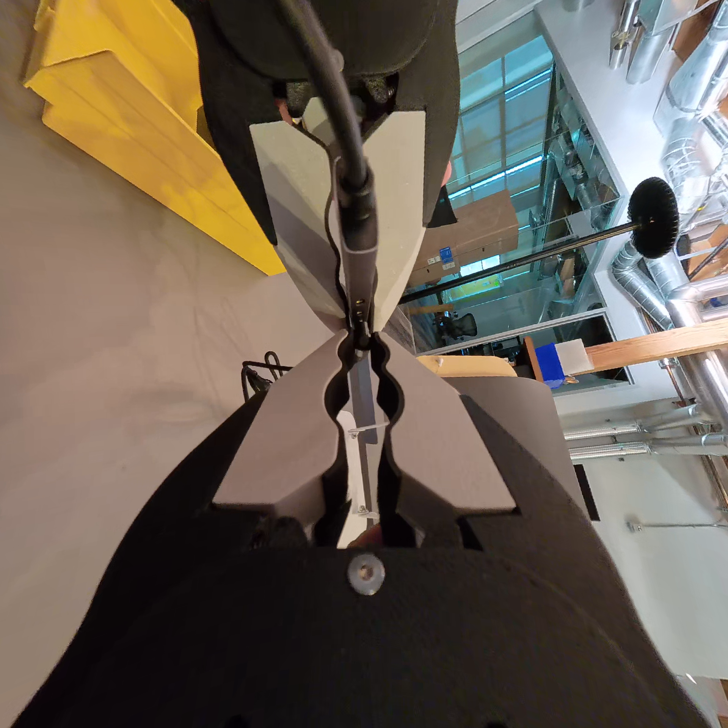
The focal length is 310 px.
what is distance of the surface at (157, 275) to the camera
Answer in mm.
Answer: About 305mm.
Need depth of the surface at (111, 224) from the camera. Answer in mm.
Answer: About 276mm.
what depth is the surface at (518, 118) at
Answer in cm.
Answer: About 492.7cm.
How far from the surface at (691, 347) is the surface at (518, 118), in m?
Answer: About 4.687m.
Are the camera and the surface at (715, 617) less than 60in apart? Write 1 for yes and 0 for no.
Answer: 0
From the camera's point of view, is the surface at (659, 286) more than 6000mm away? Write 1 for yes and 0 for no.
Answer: 0
